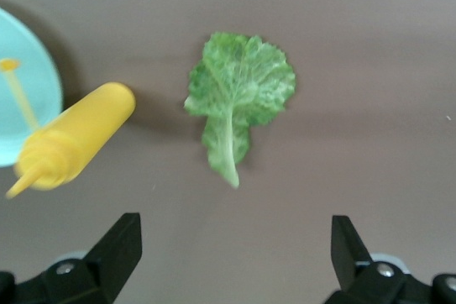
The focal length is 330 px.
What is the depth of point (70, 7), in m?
0.349
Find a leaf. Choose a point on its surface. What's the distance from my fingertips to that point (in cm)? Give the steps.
Where the fingertips would meet: pixel (239, 223), depth ≈ 16.4 cm
Leaf: pixel (243, 81), depth ≈ 36.0 cm
Ahead = object depth - fingertip depth = 36.0 - 16.4 = 19.6 cm
Right of the fingertips ≈ -0.9 cm
Down from the fingertips ≈ -8.5 cm
Total distance = sqrt(ahead^2 + right^2 + down^2) = sqrt(19.6^2 + (-0.9)^2 + (-8.5)^2) = 21.4 cm
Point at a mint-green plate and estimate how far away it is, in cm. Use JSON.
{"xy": [13, 40], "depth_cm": 35.2}
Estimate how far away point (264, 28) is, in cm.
35.6
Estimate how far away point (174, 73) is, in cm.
37.4
